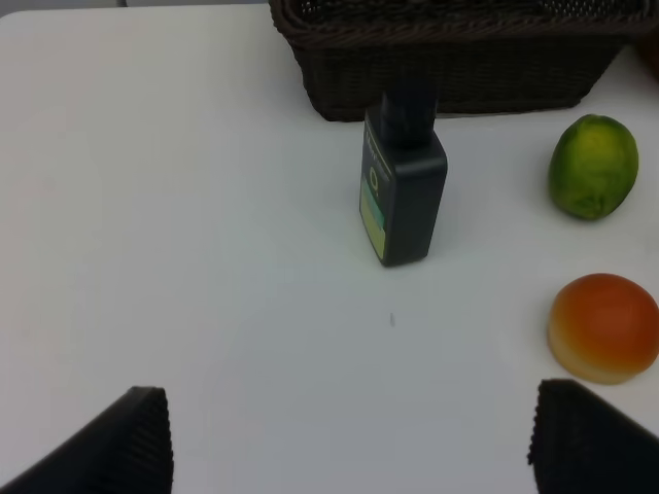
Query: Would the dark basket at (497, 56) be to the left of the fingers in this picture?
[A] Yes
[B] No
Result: B
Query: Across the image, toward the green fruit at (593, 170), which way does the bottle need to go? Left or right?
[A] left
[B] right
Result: B
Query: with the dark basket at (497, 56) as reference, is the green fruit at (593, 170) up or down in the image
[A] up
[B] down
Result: B
